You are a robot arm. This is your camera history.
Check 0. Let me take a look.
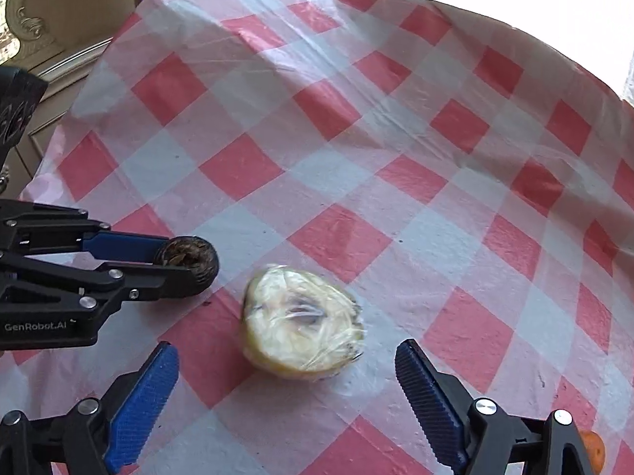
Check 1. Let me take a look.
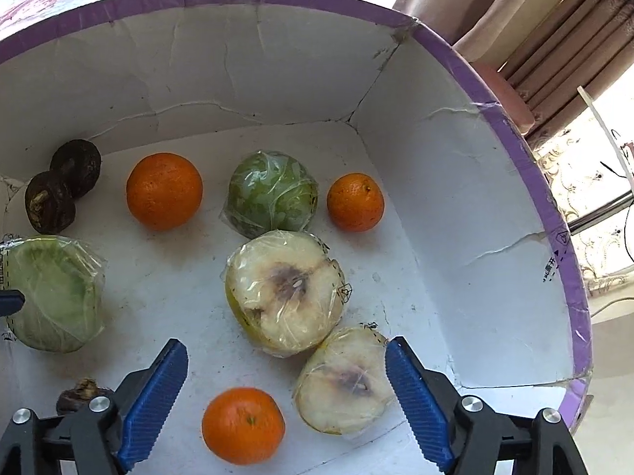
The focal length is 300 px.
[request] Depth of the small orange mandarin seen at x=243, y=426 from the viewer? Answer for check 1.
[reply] Looking through the camera, the small orange mandarin seen at x=243, y=426 is about 12.2 centimeters away.
